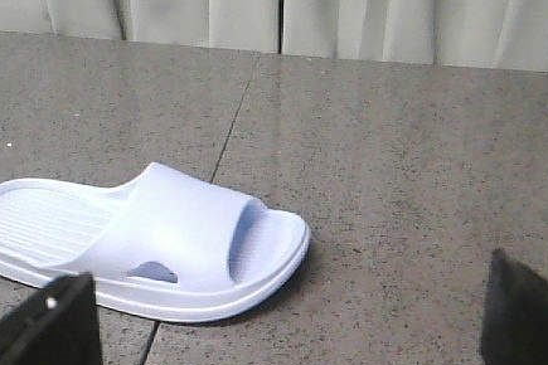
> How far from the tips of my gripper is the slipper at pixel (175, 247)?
around 28.9 centimeters
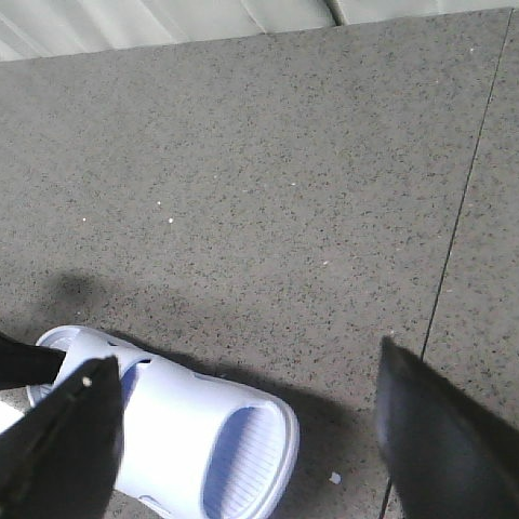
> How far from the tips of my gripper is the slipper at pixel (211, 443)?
around 22.6 centimeters
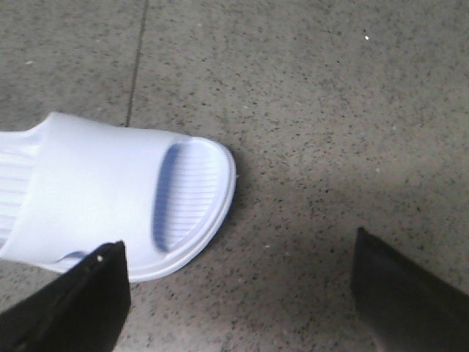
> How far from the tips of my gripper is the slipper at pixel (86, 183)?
around 14.3 centimeters
